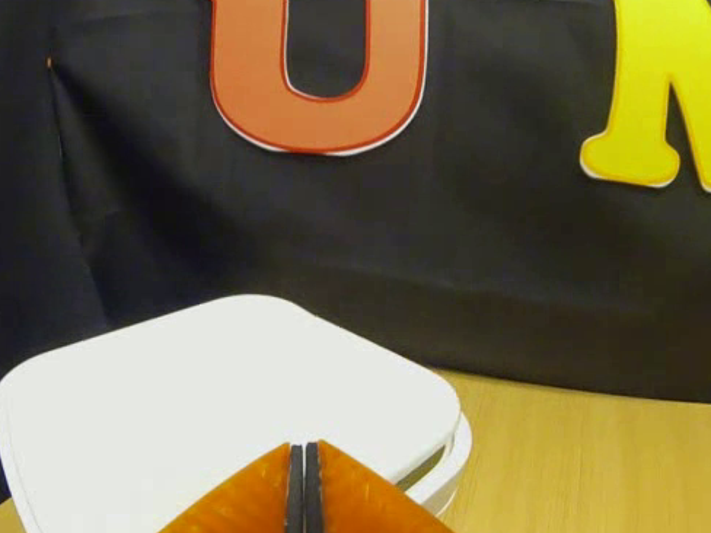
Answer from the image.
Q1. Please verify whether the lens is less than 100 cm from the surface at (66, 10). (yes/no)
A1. Yes.

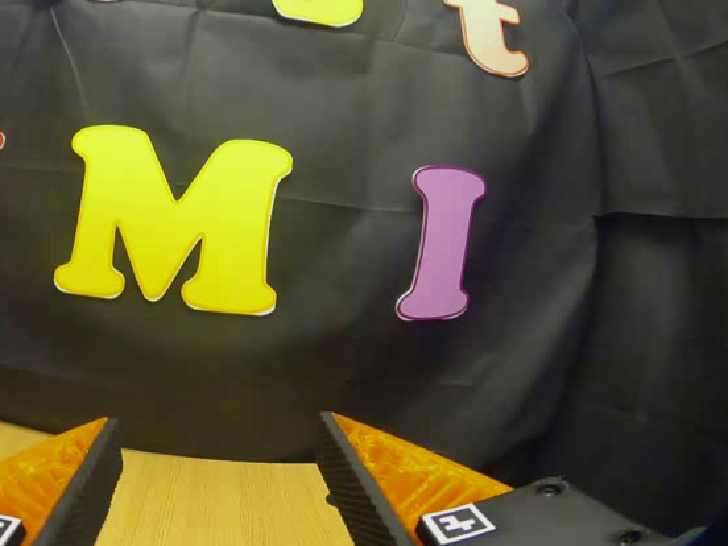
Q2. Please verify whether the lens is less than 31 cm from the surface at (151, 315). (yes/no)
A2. No.

